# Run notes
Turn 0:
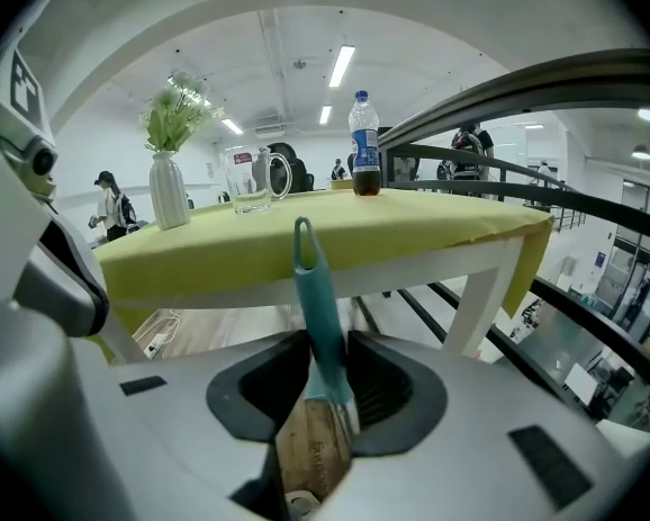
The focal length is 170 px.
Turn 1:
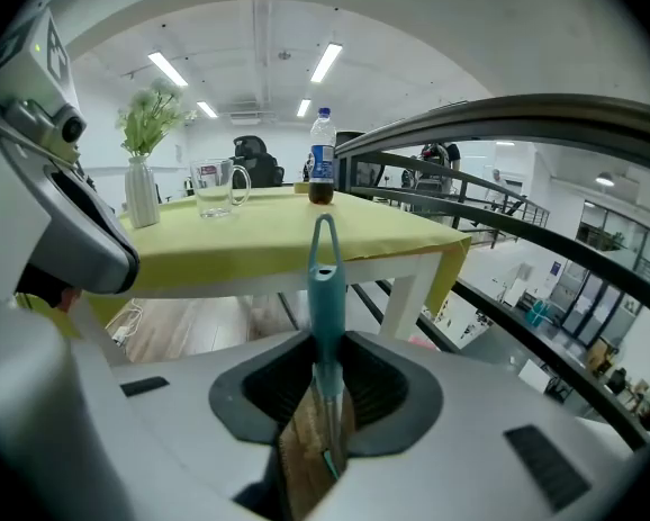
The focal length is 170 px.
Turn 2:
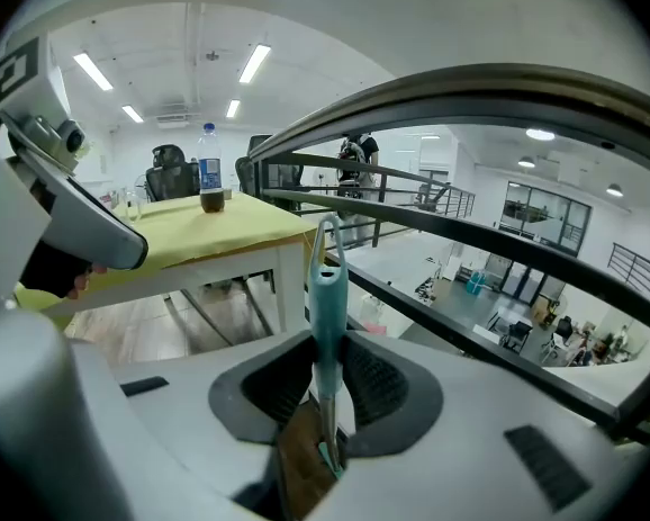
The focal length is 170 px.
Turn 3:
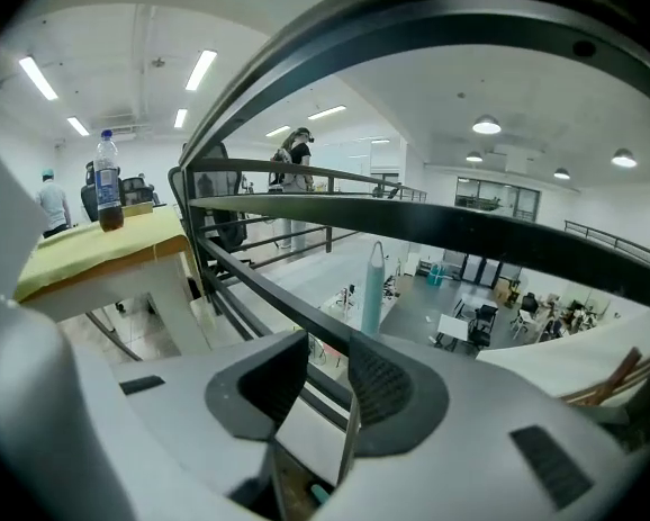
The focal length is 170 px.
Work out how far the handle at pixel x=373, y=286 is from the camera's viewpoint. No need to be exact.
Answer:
6in
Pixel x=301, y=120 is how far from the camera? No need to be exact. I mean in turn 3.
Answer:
156in
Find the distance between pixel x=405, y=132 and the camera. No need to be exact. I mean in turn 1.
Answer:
16in
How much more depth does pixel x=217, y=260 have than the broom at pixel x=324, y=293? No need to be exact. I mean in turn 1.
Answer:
2in
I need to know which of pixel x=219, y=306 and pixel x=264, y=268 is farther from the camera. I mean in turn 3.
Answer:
pixel x=264, y=268
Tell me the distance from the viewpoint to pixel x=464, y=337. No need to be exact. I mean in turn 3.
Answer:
113in
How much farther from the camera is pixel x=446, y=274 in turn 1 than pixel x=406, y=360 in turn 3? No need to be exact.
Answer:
7in
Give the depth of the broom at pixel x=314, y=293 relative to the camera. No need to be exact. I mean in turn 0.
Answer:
4in
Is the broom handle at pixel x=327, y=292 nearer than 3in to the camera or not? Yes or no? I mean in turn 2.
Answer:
no
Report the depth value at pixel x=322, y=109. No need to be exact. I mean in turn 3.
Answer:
134in
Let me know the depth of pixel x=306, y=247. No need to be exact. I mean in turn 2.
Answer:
12in
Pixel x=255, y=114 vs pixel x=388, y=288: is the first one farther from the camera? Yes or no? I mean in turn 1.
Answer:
yes
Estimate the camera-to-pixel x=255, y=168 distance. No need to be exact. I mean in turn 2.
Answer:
34in
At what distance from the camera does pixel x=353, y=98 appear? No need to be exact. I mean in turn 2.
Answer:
10in
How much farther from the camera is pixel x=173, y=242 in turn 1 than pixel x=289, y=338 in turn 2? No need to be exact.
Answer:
2in
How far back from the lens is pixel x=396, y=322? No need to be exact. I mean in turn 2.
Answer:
125in
